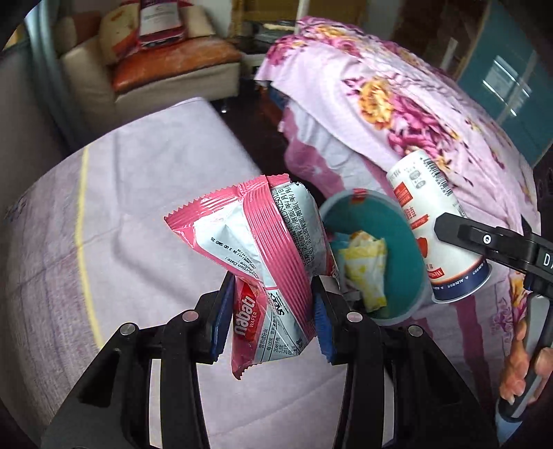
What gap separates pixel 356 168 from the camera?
0.49 m

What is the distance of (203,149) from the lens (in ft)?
0.93

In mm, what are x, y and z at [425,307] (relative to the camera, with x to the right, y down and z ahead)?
(362, 192, 371)

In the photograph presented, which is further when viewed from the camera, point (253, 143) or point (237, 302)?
point (253, 143)

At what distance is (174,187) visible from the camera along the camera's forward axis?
0.25m

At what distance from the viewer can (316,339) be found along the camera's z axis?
0.18 m

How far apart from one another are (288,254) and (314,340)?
0.470ft

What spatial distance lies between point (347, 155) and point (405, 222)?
239 millimetres

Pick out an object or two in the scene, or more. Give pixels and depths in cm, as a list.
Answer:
- teal bin (411, 249): 34.4 cm

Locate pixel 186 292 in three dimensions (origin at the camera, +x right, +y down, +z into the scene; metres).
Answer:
(-0.083, 0.066, 0.190)

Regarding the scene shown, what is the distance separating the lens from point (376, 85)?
35.4 cm

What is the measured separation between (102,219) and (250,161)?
0.22 meters

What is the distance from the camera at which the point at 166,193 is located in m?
0.24

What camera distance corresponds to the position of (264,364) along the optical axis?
165 millimetres

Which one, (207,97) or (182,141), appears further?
(207,97)

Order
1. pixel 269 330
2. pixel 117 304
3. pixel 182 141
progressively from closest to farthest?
pixel 269 330, pixel 117 304, pixel 182 141

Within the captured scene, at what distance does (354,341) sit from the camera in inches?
2.55

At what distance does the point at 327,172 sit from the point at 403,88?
0.34m
